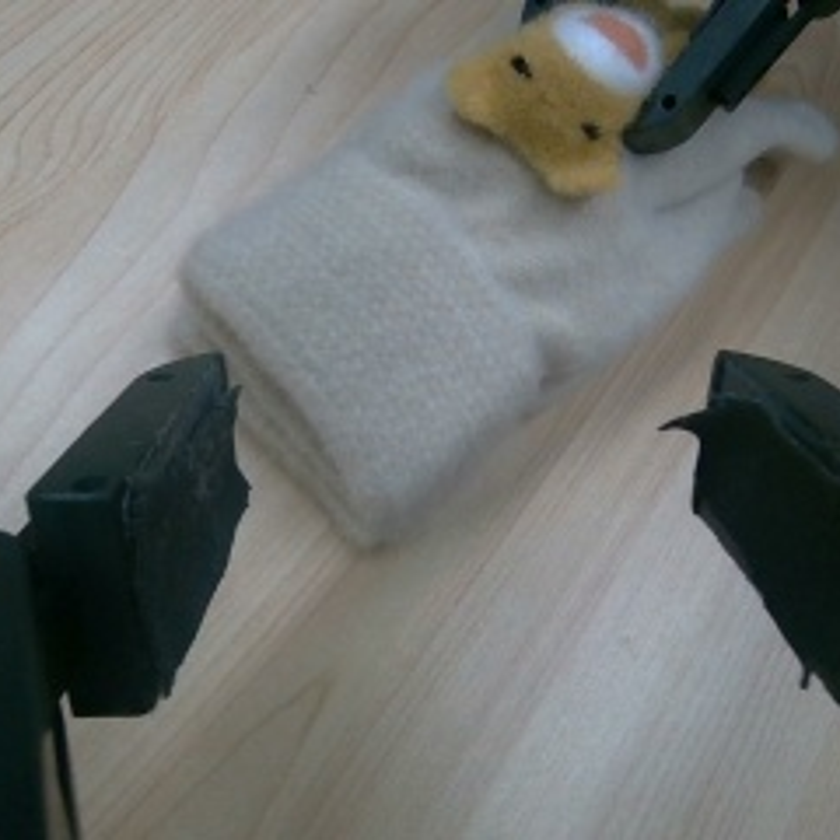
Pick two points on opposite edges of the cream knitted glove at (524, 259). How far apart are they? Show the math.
True span ≈ 7.7 cm
Edges: (396, 102), (607, 359)
Span in pixels = √((607 - 396)² + (359 - 102)²) = 333 px
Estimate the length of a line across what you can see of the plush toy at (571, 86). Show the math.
True span ≈ 3.3 cm
Edges: (488, 53), (634, 111)
Span in pixels = √((634 - 488)² + (111 - 53)²) = 157 px
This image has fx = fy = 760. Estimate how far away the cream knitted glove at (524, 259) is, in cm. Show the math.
Depth = focal length · true span / span in pixels = 760 · 7.7 / 333 = 17.6 cm
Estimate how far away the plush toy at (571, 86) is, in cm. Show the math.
Depth = focal length · true span / span in pixels = 760 · 3.3 / 157 = 16.0 cm
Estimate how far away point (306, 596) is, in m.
0.174
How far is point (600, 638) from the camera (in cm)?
18.1
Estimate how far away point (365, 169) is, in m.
0.169
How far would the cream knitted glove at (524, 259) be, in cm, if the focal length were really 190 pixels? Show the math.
Depth = focal length · true span / span in pixels = 190 · 7.7 / 333 = 4.4 cm
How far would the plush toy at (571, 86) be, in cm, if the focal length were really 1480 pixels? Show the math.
Depth = focal length · true span / span in pixels = 1480 · 3.3 / 157 = 31.1 cm
